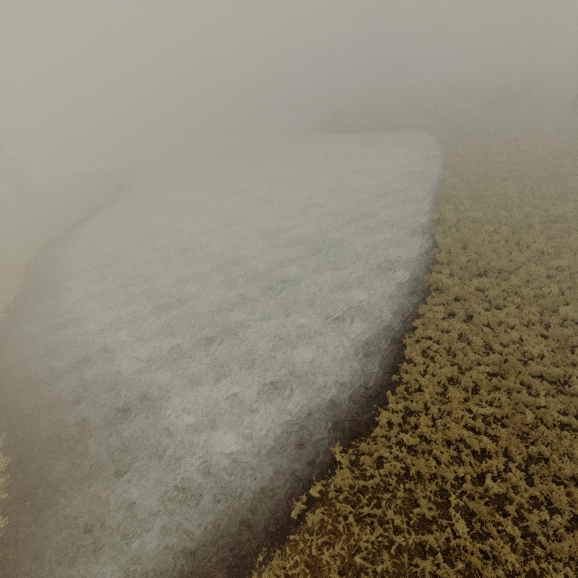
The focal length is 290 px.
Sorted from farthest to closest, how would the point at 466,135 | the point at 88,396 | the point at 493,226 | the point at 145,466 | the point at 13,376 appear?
the point at 466,135 > the point at 493,226 > the point at 13,376 > the point at 88,396 > the point at 145,466

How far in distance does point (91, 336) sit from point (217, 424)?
11016mm

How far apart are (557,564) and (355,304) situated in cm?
1135

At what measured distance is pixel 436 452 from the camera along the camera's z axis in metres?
9.70

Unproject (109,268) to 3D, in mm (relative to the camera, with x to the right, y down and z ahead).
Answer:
(-14955, -1695, 24109)

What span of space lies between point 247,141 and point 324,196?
32.1m

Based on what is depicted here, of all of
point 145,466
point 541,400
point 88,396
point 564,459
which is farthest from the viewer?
point 88,396

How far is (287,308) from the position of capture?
1712 cm

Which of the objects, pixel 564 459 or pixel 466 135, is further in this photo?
pixel 466 135

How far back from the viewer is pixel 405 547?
27.1 feet

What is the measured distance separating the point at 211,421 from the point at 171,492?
2730 mm

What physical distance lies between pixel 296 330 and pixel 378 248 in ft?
29.9

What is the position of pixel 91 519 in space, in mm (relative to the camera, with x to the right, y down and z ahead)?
(-6924, 8097, 10141)

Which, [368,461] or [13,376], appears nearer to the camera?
[368,461]

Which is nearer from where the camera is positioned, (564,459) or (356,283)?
(564,459)

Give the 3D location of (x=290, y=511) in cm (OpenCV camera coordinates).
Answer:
(4, 720, 935)

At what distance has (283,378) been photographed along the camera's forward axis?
1347cm

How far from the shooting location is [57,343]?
17.7m

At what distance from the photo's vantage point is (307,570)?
811 centimetres

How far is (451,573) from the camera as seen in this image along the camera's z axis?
7539mm
